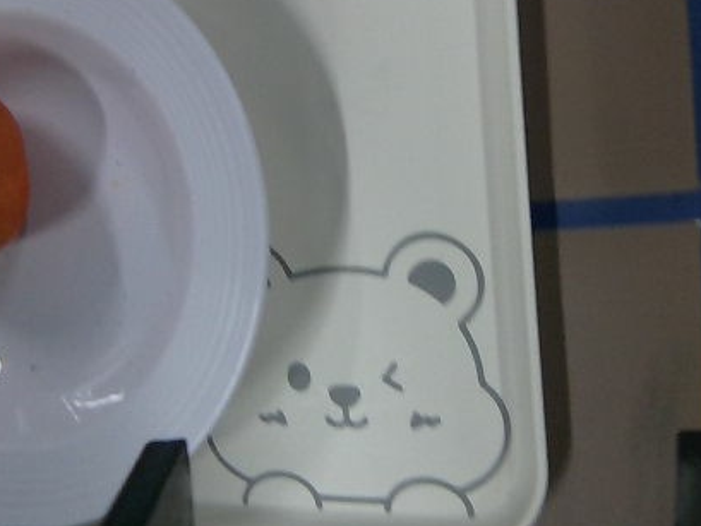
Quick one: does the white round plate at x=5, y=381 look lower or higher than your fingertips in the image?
The white round plate at x=5, y=381 is higher in the image.

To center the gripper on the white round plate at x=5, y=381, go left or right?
Left for the white round plate at x=5, y=381.

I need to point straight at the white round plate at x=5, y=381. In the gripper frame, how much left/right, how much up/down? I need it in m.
The gripper should go 0.160 m left and 0.043 m down.

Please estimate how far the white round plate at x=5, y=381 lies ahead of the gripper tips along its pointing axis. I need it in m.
0.158 m forward.

